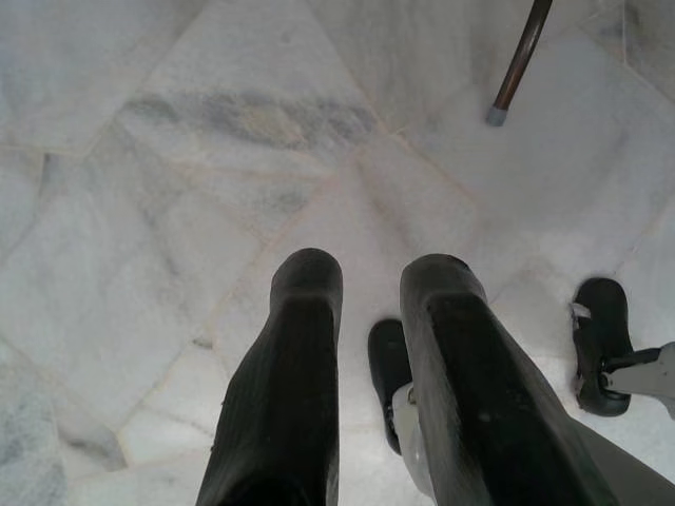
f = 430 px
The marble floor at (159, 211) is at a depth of 25.2 inches.
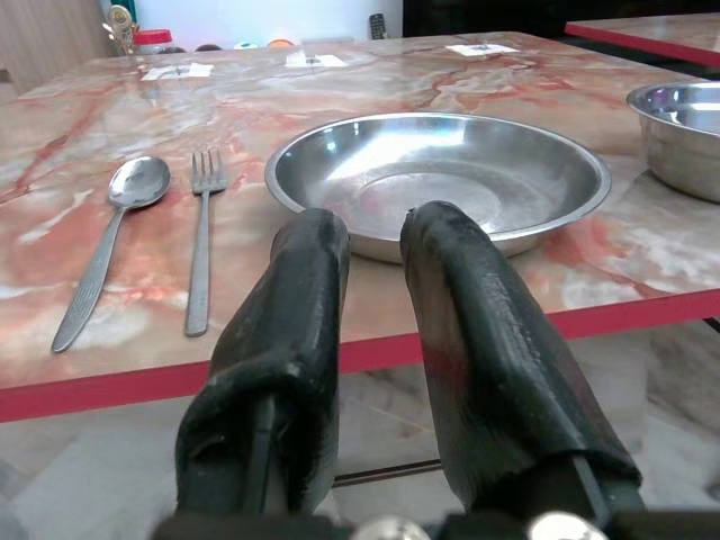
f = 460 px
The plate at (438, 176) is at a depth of 11.9 inches.
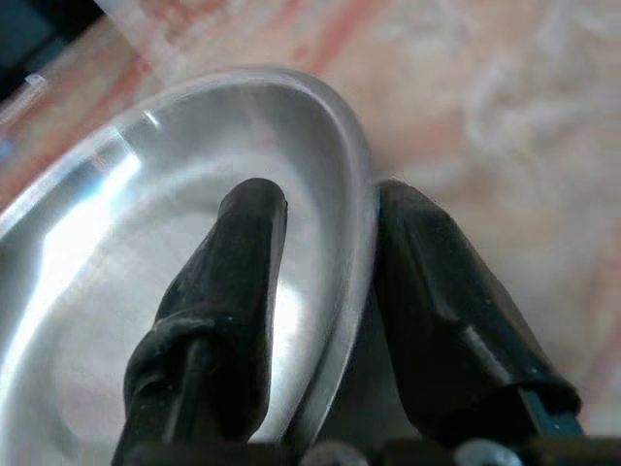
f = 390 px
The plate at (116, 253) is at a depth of 7.4 inches.
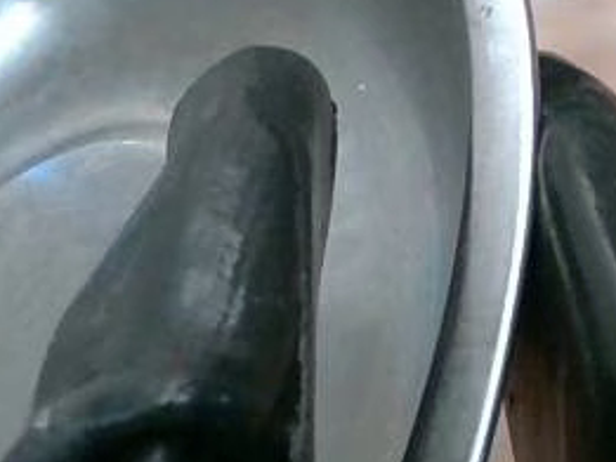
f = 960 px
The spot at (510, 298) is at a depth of 2.6 inches.
